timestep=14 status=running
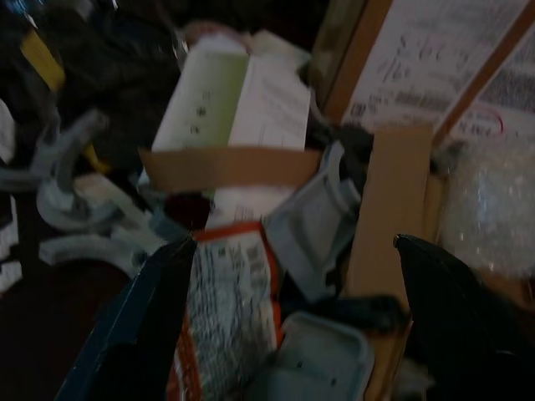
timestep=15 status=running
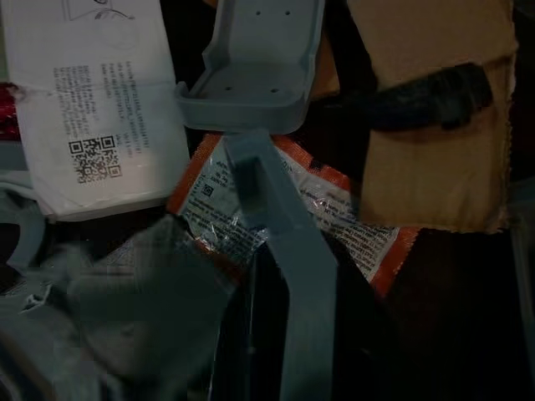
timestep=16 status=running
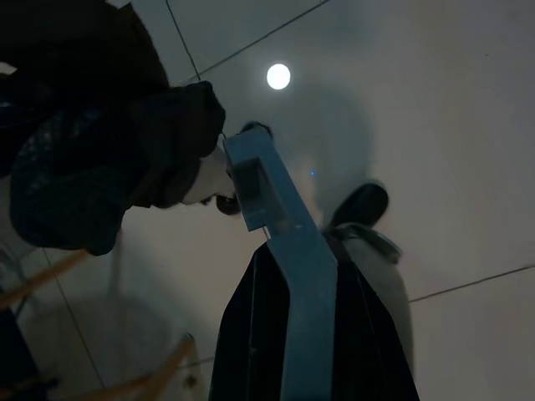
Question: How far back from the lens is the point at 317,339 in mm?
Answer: roughly 69 millimeters

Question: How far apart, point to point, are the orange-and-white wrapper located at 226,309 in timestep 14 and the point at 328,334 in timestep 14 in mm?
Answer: roughly 57 millimeters

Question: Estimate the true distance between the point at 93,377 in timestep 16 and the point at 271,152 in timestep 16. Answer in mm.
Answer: roughly 1016 millimeters

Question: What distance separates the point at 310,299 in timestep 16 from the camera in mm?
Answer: roughly 73 millimeters

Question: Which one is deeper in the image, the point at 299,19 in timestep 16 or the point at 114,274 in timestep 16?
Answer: the point at 114,274 in timestep 16

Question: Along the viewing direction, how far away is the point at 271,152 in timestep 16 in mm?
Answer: roughly 117 millimeters

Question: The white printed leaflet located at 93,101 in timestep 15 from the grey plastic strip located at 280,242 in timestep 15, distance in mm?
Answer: roughly 118 millimeters

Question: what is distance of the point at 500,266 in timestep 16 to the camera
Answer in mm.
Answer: roughly 592 millimeters

